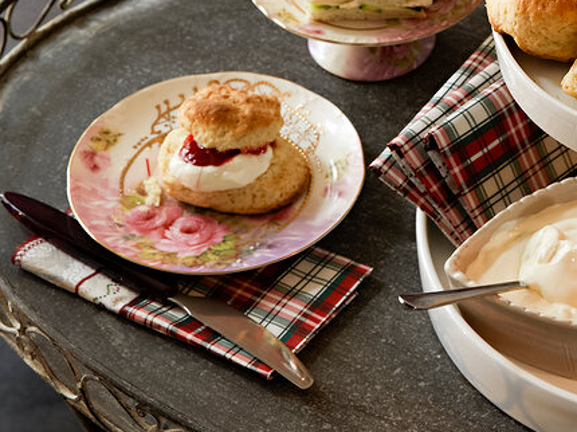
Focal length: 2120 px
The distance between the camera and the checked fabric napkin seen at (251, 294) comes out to 1.103 m.
